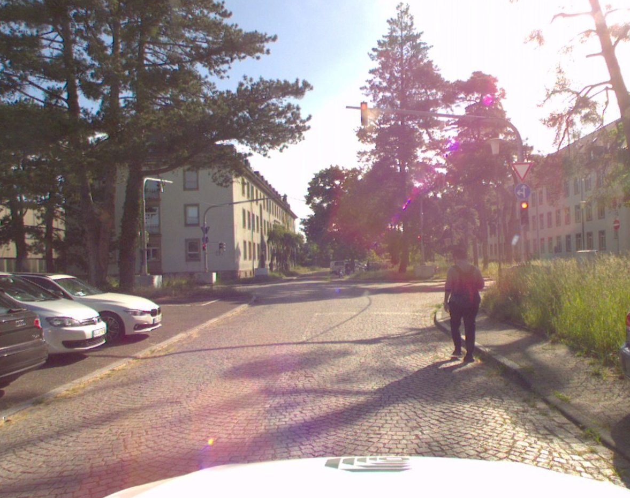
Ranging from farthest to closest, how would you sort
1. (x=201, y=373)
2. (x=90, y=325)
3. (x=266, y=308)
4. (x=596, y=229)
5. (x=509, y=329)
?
(x=596, y=229) → (x=266, y=308) → (x=509, y=329) → (x=90, y=325) → (x=201, y=373)

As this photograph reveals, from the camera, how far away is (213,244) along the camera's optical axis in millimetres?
52822

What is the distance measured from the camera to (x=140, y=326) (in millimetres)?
11735

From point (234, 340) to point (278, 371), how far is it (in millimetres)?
3769

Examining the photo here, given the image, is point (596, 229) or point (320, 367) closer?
point (320, 367)

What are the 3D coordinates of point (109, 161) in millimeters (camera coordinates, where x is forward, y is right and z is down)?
(19478, -7303, -3061)

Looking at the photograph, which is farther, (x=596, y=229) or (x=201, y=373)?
(x=596, y=229)

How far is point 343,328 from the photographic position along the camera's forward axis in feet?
39.2

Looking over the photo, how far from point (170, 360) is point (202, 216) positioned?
148 ft

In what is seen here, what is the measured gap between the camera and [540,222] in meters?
74.0

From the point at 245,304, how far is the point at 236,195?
34.6 metres

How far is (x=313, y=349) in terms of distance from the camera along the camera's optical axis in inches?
365

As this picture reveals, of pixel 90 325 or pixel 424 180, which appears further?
pixel 424 180

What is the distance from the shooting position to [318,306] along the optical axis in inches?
724

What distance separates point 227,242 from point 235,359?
147 ft

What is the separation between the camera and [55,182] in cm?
1925

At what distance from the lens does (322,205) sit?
214ft

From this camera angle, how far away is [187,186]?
54228mm

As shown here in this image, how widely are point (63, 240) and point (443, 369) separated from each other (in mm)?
46091

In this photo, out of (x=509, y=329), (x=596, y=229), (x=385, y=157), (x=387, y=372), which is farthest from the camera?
(x=596, y=229)

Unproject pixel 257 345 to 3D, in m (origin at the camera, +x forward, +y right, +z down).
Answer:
(9.95, -1.06, 1.82)

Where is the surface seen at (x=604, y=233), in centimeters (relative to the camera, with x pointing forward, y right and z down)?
(5615, 3284, -177)

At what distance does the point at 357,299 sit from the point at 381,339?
423 inches
